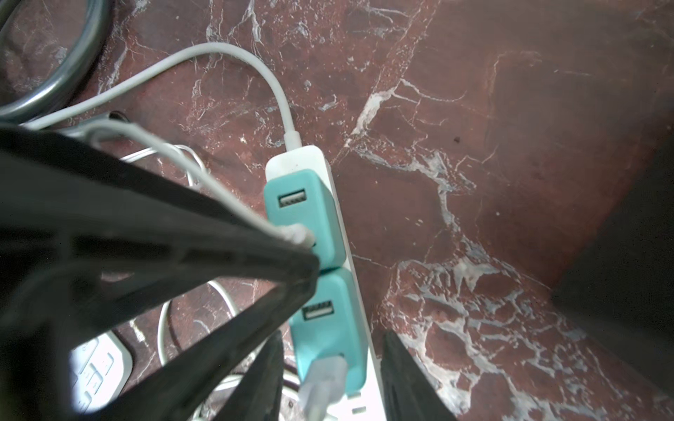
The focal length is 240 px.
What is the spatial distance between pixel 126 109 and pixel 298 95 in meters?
0.176

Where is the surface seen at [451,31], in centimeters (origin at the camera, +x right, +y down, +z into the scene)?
(8.9, -12.0, 17.2)

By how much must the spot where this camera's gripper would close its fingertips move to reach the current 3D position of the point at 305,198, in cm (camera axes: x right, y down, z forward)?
(-1.1, -5.4, 0.4)

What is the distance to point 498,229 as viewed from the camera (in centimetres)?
14.6

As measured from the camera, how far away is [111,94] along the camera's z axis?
0.225 meters

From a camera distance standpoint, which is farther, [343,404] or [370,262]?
[370,262]

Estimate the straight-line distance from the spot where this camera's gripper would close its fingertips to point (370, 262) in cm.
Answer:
7.1

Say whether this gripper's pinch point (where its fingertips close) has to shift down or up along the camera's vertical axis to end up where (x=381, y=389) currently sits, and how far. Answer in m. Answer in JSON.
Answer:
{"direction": "down", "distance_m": 0.042}

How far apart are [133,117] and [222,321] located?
19.8 centimetres

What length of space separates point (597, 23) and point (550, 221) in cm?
12.6

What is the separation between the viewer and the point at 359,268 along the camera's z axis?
0.160 m

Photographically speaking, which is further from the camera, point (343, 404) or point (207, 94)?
point (207, 94)

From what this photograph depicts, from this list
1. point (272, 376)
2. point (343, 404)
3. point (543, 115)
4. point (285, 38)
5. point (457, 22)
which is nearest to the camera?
point (272, 376)

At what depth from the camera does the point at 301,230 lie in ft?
0.296

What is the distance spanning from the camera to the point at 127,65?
0.783ft

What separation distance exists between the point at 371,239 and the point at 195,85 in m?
0.203

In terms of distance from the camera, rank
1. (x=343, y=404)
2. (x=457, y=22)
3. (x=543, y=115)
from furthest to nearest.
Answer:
(x=457, y=22) → (x=543, y=115) → (x=343, y=404)

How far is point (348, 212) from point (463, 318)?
0.093 m

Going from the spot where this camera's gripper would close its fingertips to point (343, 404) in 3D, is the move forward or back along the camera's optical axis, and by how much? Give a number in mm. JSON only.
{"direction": "forward", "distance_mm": 30}

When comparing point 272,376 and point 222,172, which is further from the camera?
point 222,172

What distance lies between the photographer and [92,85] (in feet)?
0.802

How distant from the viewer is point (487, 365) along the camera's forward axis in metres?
0.137

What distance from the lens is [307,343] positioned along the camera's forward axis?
0.297 feet

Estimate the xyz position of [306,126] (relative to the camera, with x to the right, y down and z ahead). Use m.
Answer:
(-0.019, -0.059, 0.185)

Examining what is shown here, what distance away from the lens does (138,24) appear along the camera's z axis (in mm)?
245

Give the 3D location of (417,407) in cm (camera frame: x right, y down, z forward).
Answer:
(2.2, 4.8, 6.0)

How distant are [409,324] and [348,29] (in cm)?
20.9
